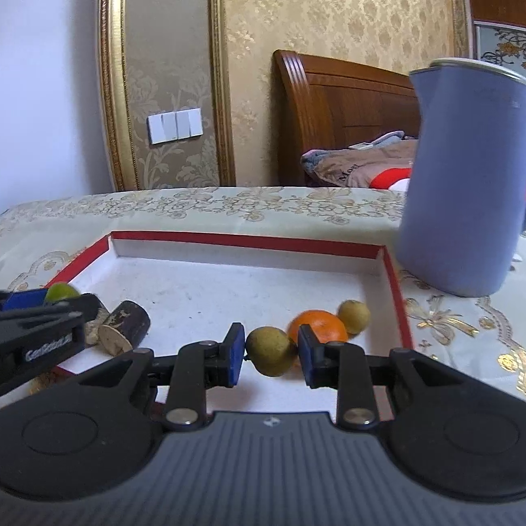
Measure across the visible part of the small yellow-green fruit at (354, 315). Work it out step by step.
Actual size ≈ 2.9 cm
Endpoints: (345, 300), (364, 330)
Apparent size = sqrt((364 - 345)^2 + (330 - 300)^2) = 36 px
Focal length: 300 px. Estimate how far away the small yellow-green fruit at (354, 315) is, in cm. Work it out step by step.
Depth = focal length * actual size / apparent size = 300 * 2.9 / 36 = 24.2 cm
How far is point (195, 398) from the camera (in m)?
0.065
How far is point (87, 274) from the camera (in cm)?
30.0
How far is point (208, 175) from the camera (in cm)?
100.7
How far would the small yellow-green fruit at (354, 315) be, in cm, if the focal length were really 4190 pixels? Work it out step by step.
Depth = focal length * actual size / apparent size = 4190 * 2.9 / 36 = 337.5 cm
